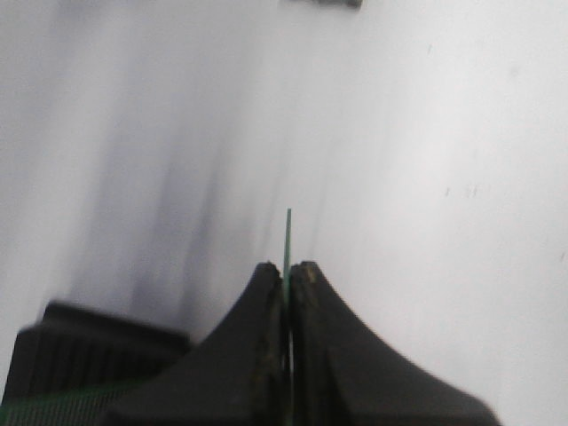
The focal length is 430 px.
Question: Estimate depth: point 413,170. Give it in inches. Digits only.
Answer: 11.0

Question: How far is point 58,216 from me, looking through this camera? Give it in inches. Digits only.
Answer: 11.4

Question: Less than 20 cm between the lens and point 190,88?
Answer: no

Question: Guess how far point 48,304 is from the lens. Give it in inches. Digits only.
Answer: 10.9

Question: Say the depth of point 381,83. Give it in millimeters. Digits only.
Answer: 291

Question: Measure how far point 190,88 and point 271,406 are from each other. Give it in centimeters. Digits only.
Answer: 26.3

